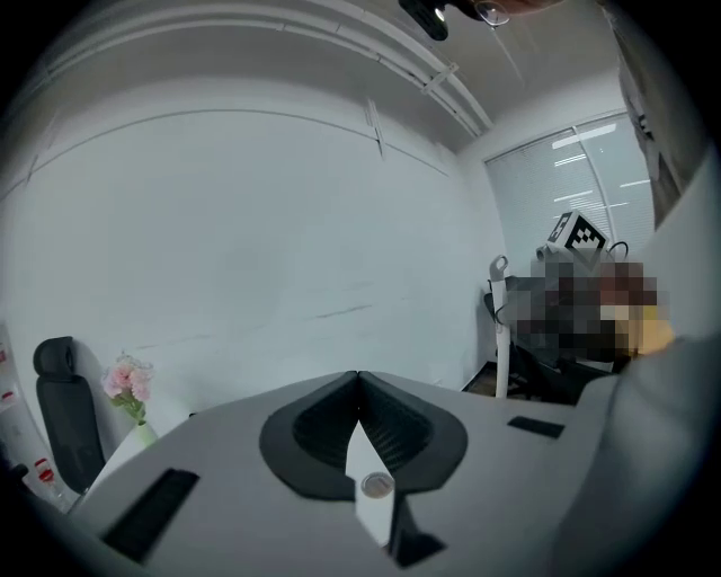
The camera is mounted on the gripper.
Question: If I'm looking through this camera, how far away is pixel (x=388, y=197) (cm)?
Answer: 95.1 centimetres.

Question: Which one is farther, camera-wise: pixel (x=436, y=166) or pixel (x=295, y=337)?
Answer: Pixel (x=436, y=166).

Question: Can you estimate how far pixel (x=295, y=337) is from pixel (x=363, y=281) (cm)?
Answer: 40.4 centimetres.

